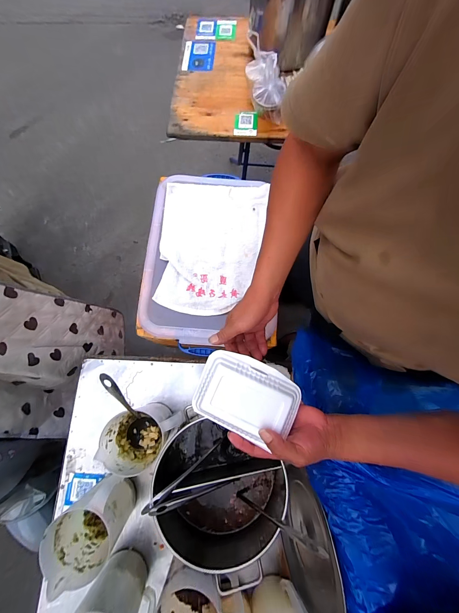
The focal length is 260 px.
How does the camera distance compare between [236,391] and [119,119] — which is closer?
[236,391]

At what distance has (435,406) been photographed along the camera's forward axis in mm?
469

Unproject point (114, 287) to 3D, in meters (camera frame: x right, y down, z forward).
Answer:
(-0.697, -0.115, 1.538)

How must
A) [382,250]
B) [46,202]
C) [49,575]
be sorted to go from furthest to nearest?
[46,202], [49,575], [382,250]

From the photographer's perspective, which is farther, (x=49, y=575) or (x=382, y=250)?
(x=49, y=575)

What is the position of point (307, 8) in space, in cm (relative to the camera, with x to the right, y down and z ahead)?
(26.1, -99.8, 84.0)

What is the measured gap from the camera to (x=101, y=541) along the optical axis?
2.031ft

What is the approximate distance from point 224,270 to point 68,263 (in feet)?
4.335

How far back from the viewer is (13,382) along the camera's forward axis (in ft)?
2.724

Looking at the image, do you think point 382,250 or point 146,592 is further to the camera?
point 146,592

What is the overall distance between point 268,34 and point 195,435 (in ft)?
4.693

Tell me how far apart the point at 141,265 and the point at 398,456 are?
1520 mm

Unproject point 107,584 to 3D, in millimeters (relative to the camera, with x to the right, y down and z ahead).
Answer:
(-274, 620, 586)

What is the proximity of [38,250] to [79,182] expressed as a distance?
536 millimetres

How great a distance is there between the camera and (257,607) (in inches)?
24.73

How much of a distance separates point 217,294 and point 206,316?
0.220ft

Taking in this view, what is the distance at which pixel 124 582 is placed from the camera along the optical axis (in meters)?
0.592

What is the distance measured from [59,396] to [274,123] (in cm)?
129.3

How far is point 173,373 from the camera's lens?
0.809 meters

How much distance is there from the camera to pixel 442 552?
49.2cm

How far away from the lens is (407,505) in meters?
0.470

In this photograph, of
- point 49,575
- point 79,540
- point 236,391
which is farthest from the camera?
point 79,540

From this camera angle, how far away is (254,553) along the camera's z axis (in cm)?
58.9
